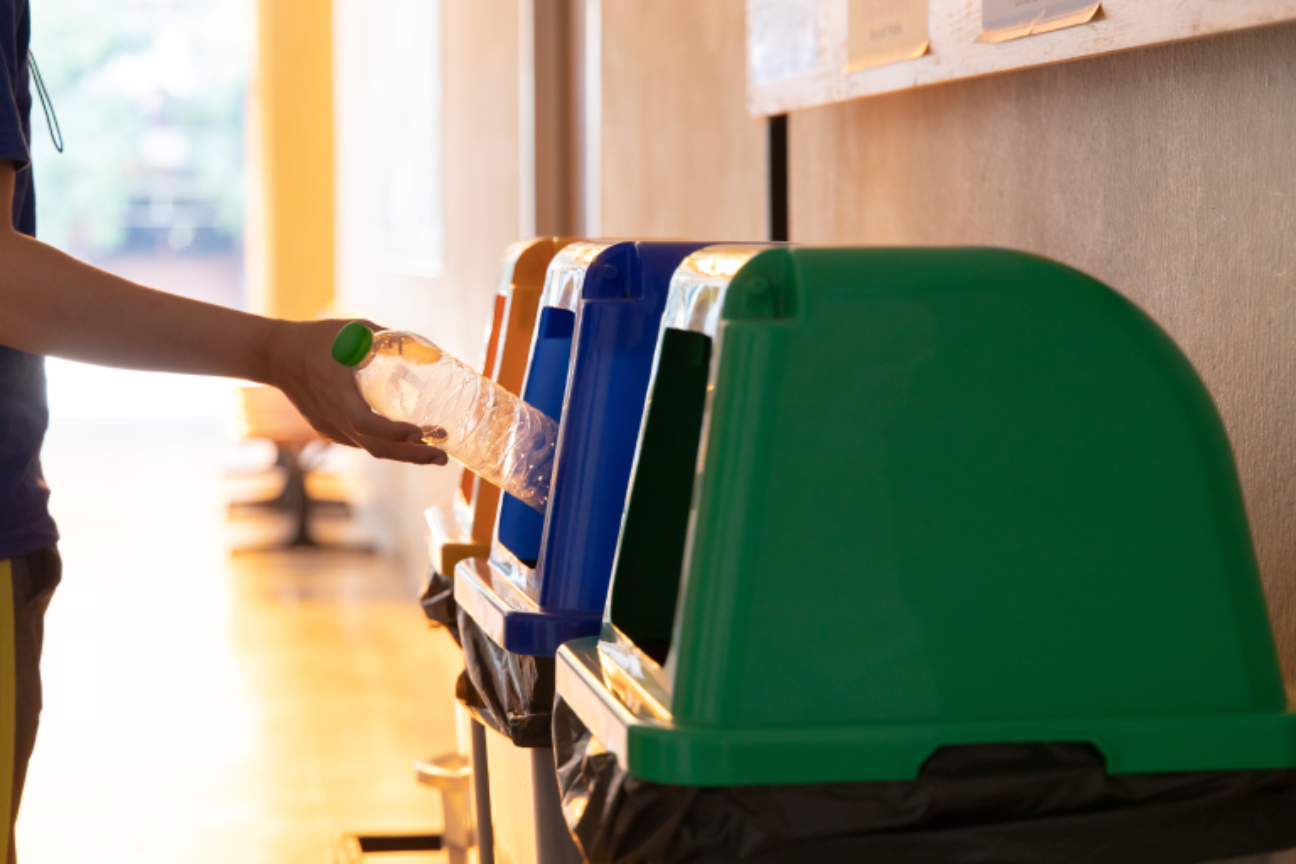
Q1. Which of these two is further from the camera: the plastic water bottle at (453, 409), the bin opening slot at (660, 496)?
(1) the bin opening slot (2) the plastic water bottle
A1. (2) the plastic water bottle

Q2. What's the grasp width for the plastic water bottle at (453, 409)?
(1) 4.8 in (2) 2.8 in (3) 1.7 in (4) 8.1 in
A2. (2) 2.8 in

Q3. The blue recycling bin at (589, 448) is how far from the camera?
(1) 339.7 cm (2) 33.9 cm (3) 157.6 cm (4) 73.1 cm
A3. (3) 157.6 cm

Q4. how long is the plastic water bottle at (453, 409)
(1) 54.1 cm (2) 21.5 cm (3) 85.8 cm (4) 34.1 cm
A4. (2) 21.5 cm

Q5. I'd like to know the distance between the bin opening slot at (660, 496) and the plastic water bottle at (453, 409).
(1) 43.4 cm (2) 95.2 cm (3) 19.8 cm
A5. (1) 43.4 cm

